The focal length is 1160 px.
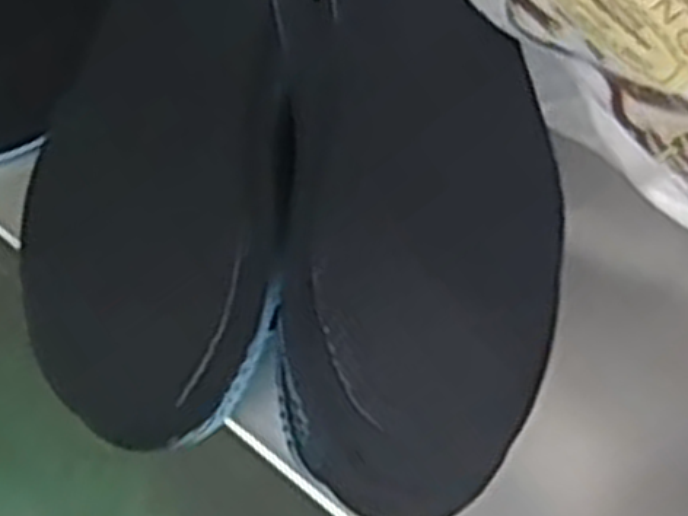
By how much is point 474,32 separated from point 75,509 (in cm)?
25.5

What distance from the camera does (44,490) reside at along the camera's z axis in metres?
0.486

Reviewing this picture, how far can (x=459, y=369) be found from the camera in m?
0.377

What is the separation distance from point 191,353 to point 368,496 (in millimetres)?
72

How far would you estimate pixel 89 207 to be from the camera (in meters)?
0.392

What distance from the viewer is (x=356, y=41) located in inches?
15.74

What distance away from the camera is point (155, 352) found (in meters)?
0.385

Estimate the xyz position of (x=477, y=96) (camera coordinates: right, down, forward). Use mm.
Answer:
(43, -54, 390)

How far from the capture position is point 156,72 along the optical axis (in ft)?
1.330

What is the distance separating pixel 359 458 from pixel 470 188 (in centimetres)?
9.4

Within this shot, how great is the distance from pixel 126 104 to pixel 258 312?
87 mm

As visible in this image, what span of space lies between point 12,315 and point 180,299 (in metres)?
0.145

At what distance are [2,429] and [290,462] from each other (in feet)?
0.421

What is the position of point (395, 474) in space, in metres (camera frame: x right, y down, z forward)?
(0.015, 0.065, 0.369)

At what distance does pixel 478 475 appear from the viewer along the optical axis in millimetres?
374

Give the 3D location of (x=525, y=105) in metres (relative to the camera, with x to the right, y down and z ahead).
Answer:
(0.059, -0.050, 0.389)

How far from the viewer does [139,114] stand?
0.400m

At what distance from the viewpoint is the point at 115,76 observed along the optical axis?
1.329ft
